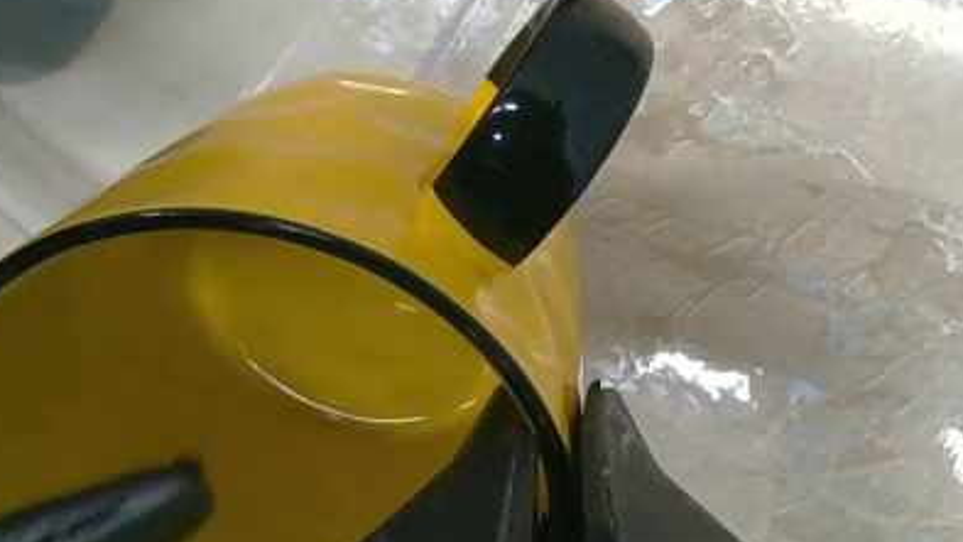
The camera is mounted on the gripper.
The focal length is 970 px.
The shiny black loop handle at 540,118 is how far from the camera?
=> ~11.2 cm
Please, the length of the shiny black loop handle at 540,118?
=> ~3.3 cm
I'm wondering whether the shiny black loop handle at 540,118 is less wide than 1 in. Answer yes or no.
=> Yes
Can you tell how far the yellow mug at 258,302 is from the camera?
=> ~18.0 cm
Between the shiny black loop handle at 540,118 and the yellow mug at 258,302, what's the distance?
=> ~9.0 cm
